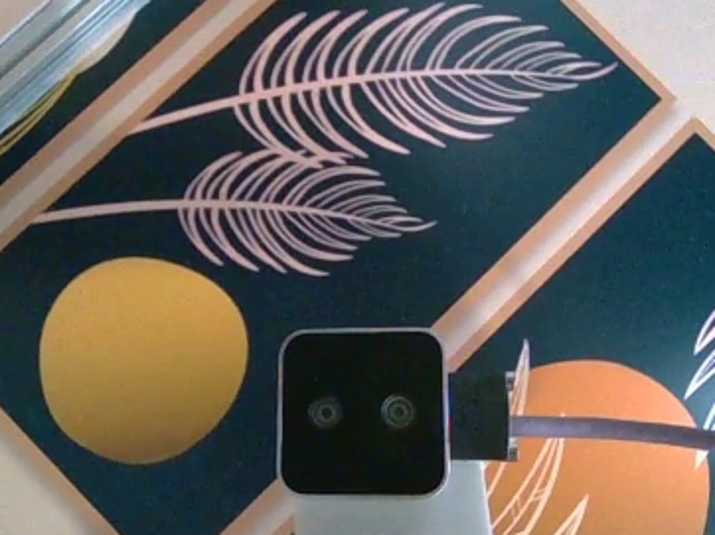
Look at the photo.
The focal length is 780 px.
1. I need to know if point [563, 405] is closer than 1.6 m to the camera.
Yes
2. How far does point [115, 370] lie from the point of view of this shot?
Around 66.5 cm
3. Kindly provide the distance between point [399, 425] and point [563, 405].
Around 51.7 cm
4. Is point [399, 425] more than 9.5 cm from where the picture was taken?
Yes
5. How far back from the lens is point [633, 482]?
Around 66.2 cm
